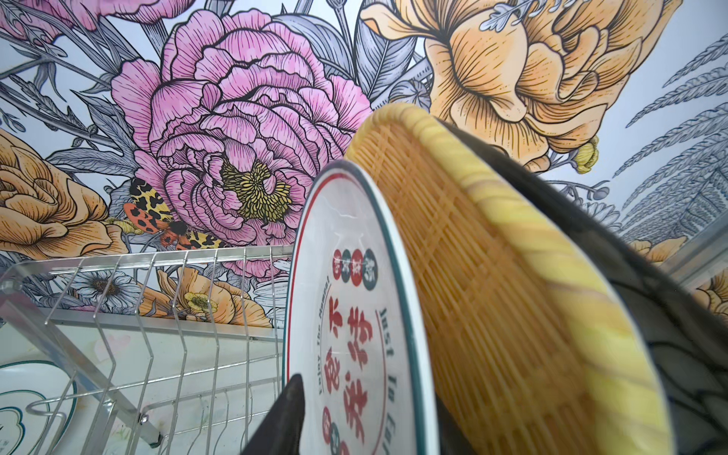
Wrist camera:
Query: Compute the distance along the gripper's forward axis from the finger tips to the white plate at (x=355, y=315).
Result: 3 cm.
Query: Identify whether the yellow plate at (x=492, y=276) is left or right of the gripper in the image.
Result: Right.
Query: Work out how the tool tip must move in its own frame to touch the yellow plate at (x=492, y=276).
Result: Right: 4 cm / up: 4 cm / forward: 1 cm.
